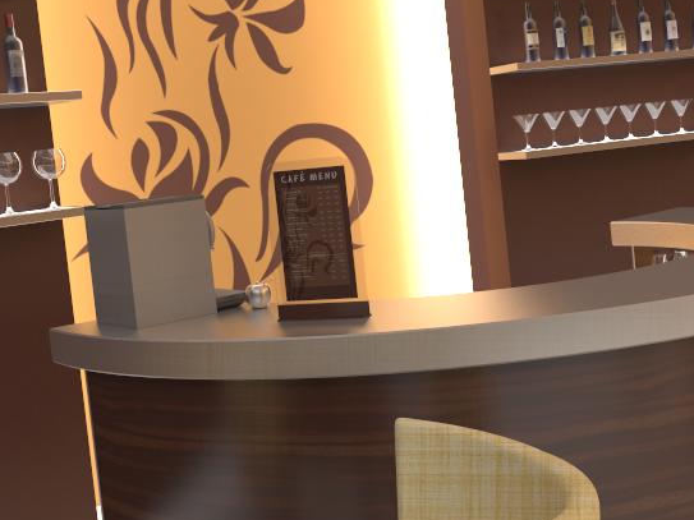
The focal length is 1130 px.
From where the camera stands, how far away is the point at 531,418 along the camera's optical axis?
270 centimetres

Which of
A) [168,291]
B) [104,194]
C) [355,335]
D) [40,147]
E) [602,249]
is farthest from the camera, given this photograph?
[602,249]

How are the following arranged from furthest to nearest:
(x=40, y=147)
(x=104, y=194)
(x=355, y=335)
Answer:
(x=104, y=194), (x=40, y=147), (x=355, y=335)

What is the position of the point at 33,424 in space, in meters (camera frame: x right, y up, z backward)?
(-1.16, -0.61, -4.33)

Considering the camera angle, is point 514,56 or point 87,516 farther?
point 514,56

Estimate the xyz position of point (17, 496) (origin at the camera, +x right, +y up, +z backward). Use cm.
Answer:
(-120, -86, -429)

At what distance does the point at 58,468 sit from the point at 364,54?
9.00ft

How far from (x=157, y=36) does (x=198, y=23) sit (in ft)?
0.74

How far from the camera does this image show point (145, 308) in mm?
3145

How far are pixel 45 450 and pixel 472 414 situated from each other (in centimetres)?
222

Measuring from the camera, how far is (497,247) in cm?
568

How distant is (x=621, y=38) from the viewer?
18.3 ft

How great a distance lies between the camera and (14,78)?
409 cm

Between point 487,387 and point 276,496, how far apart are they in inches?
23.7

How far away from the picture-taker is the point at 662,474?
9.03ft

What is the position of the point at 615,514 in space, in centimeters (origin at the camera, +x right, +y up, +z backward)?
(65, -61, -274)

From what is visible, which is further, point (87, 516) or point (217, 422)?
point (87, 516)

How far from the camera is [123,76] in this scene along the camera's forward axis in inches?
209

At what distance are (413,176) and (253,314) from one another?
317 cm

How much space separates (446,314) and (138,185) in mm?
2896

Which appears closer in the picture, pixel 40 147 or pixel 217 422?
pixel 217 422

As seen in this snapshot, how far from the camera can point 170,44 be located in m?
5.43

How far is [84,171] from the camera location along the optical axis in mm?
5237
